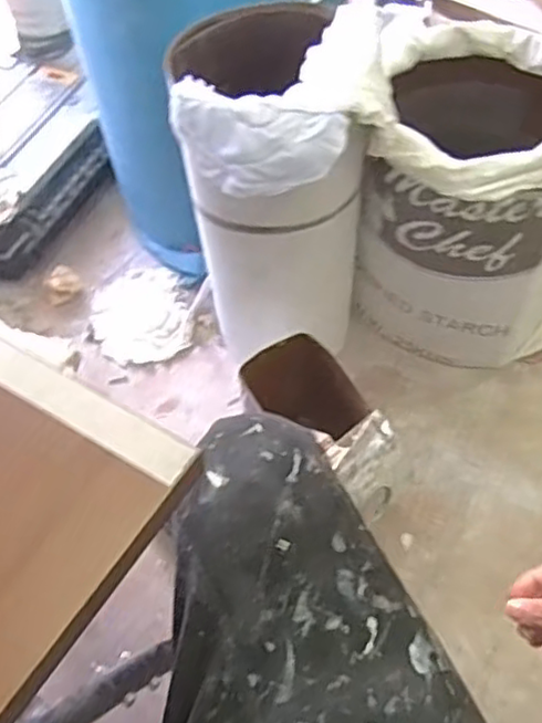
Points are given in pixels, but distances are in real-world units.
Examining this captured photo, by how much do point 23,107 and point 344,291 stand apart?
693 millimetres

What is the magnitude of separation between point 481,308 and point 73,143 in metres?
0.737

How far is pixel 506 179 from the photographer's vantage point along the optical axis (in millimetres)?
791

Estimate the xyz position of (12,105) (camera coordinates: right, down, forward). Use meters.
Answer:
(-0.462, -0.458, 1.290)

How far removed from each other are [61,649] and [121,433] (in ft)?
0.377

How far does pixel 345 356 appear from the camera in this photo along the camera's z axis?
1.099 m

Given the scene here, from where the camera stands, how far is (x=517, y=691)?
34.14 inches

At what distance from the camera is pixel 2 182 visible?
45.89 inches

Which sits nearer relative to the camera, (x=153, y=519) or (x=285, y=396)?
(x=153, y=519)

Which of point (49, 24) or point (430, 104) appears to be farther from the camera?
point (49, 24)

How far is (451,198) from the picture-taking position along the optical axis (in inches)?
32.28

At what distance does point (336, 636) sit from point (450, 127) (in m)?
0.987

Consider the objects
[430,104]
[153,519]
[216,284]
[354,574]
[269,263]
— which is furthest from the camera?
[430,104]

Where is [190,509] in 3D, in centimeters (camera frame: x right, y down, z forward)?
(-5.3, 9.8, 47.5)

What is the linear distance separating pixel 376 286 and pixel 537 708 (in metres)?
0.579

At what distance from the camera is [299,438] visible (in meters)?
0.505

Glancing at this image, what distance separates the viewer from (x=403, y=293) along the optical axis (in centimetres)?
102.8

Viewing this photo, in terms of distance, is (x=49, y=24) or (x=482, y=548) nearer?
(x=482, y=548)

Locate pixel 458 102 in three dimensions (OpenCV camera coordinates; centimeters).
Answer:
(30.7, -42.4, 118.1)

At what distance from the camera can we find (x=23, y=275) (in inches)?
48.40

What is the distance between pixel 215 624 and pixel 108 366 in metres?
0.721

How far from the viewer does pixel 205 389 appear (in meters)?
1.095

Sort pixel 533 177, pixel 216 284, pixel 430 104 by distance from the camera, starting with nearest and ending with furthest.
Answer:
pixel 533 177, pixel 216 284, pixel 430 104
